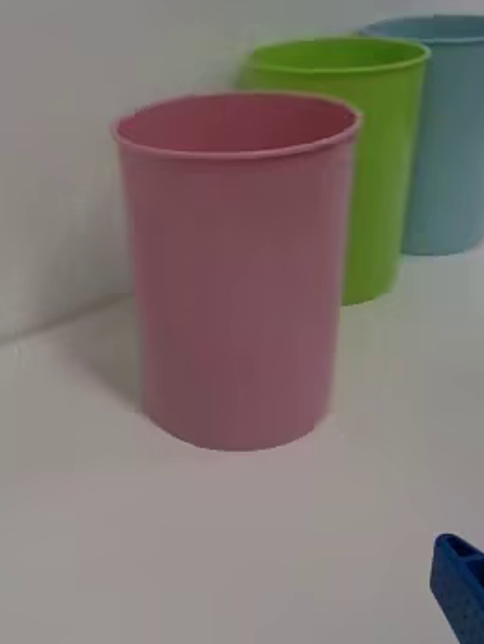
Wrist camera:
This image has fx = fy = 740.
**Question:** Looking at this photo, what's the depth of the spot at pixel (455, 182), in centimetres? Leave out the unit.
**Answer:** 78.9

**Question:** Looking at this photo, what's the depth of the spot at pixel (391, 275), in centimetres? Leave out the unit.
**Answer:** 76.0

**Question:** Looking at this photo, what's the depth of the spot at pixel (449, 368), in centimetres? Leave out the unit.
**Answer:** 63.7

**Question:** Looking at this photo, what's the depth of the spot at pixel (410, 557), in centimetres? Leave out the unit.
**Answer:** 45.0

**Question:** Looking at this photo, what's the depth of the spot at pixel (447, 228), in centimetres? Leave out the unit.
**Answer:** 81.5

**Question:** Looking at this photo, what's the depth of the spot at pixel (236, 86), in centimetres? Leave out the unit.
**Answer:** 73.9

